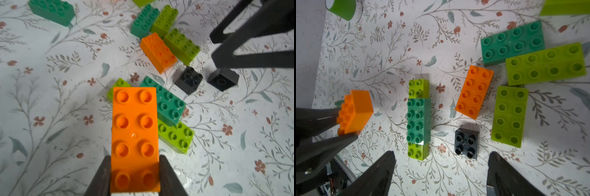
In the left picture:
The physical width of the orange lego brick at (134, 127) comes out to 3cm.
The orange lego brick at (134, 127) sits 8cm from the camera.
